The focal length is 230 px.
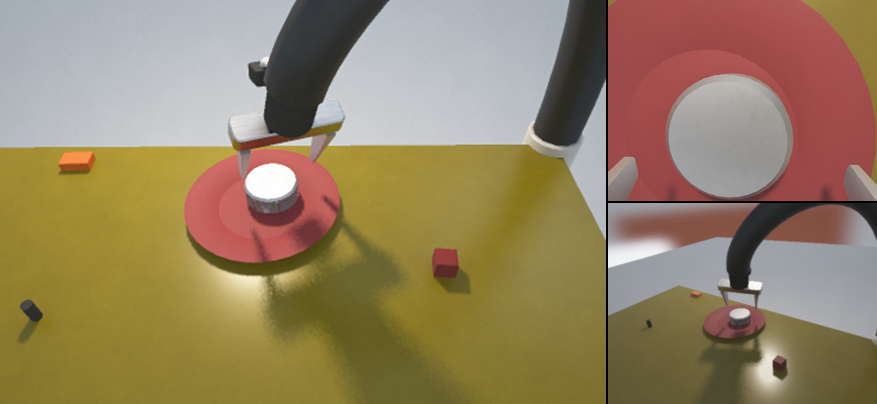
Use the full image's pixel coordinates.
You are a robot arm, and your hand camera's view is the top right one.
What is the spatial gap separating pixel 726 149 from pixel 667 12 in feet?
0.352

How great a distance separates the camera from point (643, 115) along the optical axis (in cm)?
19.0

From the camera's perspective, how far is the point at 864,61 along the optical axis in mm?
170

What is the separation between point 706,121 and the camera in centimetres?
14.8

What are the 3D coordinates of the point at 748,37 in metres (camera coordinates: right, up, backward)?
(0.004, 0.046, -0.168)

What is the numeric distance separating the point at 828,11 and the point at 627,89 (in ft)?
0.544

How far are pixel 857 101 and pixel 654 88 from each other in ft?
0.499

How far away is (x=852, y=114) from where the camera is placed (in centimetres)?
16.4

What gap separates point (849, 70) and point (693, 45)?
0.113 m

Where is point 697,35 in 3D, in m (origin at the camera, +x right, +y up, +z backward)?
(-0.033, 0.048, -0.172)

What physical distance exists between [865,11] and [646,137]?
194 mm

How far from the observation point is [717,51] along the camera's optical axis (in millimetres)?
176

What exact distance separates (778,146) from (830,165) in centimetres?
5.4

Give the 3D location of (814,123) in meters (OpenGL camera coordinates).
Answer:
(0.053, -0.017, -0.173)

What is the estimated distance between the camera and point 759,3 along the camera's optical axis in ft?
0.521

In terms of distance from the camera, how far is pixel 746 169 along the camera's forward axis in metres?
0.151

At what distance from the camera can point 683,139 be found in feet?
0.498

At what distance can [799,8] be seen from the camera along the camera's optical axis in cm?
15.5
